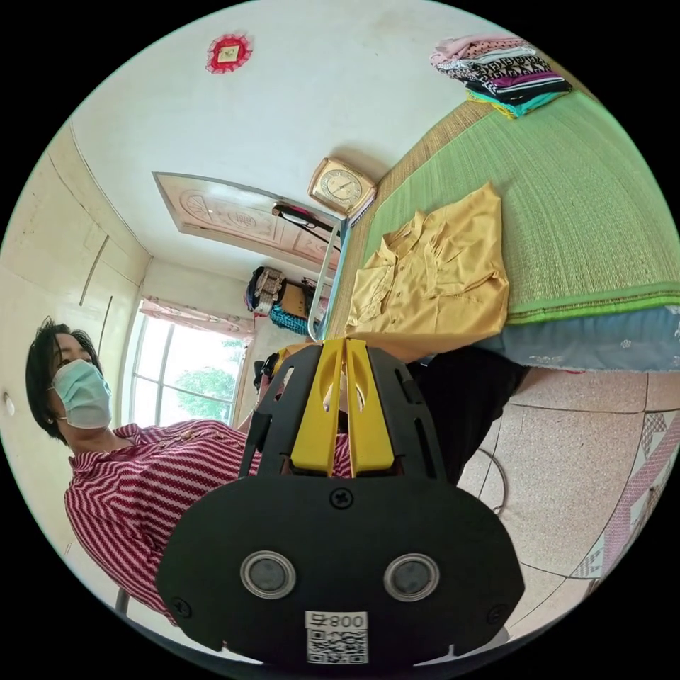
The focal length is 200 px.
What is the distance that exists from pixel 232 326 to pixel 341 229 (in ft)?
7.08

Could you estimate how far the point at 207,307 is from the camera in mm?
2519

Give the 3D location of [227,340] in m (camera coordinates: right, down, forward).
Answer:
(-1.784, -0.077, 2.782)

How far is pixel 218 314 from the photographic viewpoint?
8.379ft

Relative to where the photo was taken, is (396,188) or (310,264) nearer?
(396,188)

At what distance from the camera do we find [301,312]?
253.9cm

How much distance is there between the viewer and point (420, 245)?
54.3 centimetres

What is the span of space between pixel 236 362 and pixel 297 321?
4.061 ft

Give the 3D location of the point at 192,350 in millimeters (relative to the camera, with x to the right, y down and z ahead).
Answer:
(-2370, 78, 2604)

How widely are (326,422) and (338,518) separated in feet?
0.12

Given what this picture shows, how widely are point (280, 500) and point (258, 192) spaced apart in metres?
1.69

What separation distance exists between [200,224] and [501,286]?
2.54 m

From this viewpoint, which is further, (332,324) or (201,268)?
(201,268)

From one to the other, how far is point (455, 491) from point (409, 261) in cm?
64.7

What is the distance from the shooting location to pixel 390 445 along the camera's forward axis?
0.210 feet

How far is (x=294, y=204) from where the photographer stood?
1.23m

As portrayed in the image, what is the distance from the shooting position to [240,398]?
2.71m

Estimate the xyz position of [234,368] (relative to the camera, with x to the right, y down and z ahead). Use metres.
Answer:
(-1.707, 0.367, 2.840)

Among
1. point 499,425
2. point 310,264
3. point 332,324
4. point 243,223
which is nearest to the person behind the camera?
point 499,425

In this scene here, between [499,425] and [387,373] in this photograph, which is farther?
[499,425]

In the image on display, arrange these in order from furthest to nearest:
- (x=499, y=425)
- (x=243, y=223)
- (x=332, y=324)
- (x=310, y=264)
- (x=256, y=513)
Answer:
1. (x=310, y=264)
2. (x=243, y=223)
3. (x=332, y=324)
4. (x=499, y=425)
5. (x=256, y=513)

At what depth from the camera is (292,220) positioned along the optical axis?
1.32 m

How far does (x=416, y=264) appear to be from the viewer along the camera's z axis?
21.39 inches
